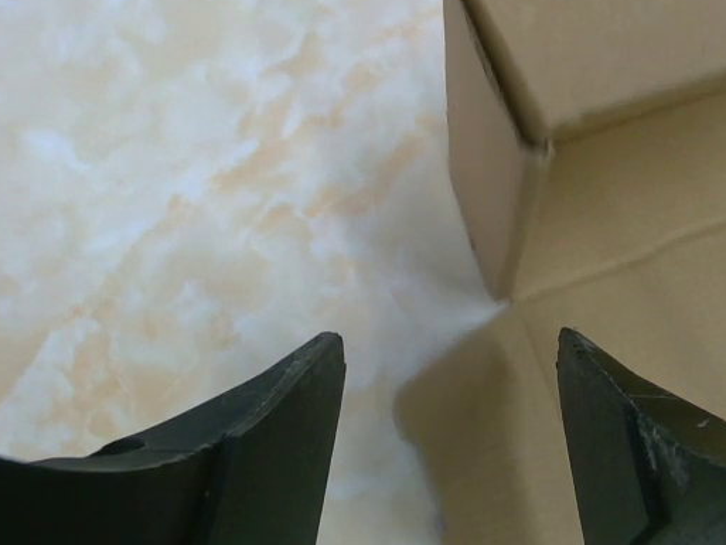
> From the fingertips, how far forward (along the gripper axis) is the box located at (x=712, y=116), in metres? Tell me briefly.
0.097 m along the approach axis.
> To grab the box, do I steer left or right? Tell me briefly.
The box? right.
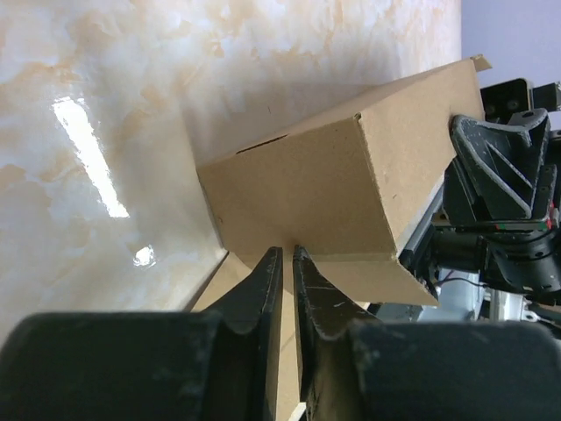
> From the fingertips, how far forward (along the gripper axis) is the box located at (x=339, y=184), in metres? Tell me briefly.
0.006 m along the approach axis.
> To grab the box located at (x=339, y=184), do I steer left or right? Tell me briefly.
The box located at (x=339, y=184)? right.
